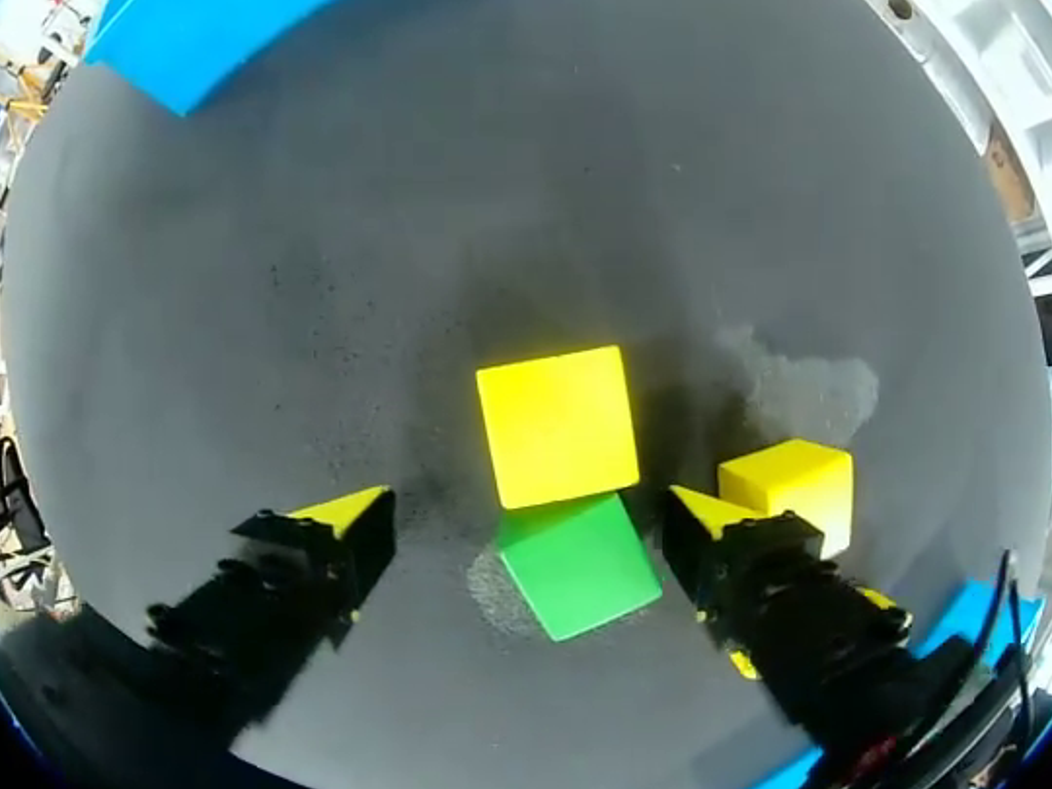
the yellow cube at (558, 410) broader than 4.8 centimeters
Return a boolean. False
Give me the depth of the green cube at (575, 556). 7.8 centimeters
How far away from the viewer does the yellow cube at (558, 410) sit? 7.9 centimeters
